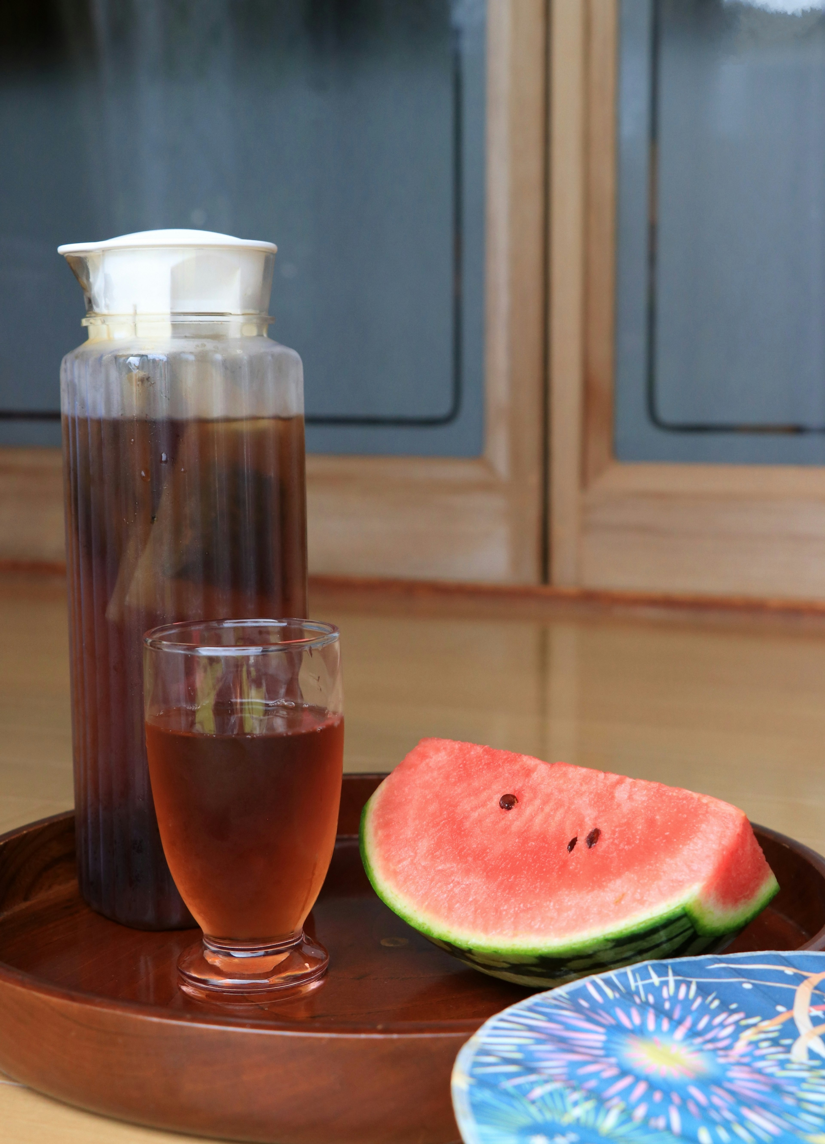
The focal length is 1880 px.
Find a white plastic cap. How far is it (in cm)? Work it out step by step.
Pixel: (174, 274)
Edge pixels: (73, 271), (270, 276)
Apparent size = sqrt((270 - 73)^2 + (276 - 271)^2) = 197 px
Physical size: about 7.6 cm
Depth = focal length * physical size / apparent size = 1880 * 7.6 / 197 = 72.5 cm
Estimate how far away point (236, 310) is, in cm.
73.8
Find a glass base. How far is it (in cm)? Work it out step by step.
Pixel: (252, 970)
Edge pixels: (179, 974), (329, 963)
Apparent size = sqrt((329 - 179)^2 + (974 - 963)^2) = 150 px
Physical size: about 5.4 cm
Depth = focal length * physical size / apparent size = 1880 * 5.4 / 150 = 67.7 cm
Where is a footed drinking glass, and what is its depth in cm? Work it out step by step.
Pixel: (246, 794)
Edge pixels: (239, 622), (253, 1000)
Apparent size = sqrt((253 - 239)^2 + (1000 - 622)^2) = 378 px
Physical size: about 13.6 cm
Depth = focal length * physical size / apparent size = 1880 * 13.6 / 378 = 67.6 cm
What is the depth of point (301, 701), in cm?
68.4
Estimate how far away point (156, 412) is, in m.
0.732
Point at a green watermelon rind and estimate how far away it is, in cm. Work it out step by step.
Pixel: (588, 950)
Edge pixels: (375, 891), (760, 912)
Apparent size = sqrt((760 - 375)^2 + (912 - 891)^2) = 386 px
Physical size: about 13.5 cm
Depth = focal length * physical size / apparent size = 1880 * 13.5 / 386 = 65.8 cm
